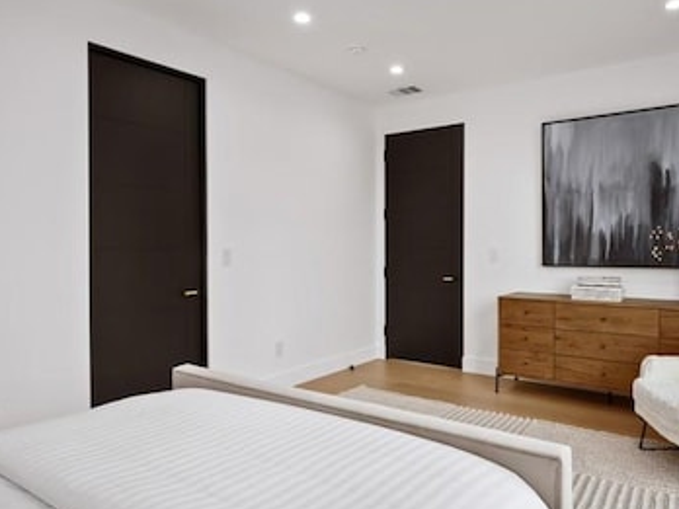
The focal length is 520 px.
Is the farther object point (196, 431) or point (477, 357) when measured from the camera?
point (477, 357)

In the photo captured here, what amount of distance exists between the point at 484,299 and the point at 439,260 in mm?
568

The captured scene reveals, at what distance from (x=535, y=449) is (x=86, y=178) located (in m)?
2.75

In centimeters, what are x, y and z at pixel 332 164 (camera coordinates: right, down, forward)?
(-5, -84, 483)

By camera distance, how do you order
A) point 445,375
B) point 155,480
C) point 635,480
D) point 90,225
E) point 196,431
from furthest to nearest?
1. point 445,375
2. point 90,225
3. point 635,480
4. point 196,431
5. point 155,480

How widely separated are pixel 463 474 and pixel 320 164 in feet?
12.2

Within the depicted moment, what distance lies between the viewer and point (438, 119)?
16.2 feet

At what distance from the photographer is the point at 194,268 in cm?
373

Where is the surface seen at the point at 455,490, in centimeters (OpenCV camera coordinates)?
(27, 53, 120)

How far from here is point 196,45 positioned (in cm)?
363

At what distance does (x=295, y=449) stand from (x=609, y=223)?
11.5 ft

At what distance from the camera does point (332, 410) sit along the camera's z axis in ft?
6.04

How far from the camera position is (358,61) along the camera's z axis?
4039 mm

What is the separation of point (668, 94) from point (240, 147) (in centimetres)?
325

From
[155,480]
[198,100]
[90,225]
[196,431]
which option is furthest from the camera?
[198,100]

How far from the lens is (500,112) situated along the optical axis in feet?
15.0

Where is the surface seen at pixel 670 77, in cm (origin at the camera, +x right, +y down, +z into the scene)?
(249, -134, 376)

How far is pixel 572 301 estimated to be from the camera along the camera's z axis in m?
3.81

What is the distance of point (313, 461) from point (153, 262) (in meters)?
2.44

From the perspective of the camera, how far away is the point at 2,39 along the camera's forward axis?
2703mm

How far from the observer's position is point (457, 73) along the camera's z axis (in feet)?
14.0

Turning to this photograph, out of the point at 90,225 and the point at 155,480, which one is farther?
the point at 90,225

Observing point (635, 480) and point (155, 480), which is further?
point (635, 480)
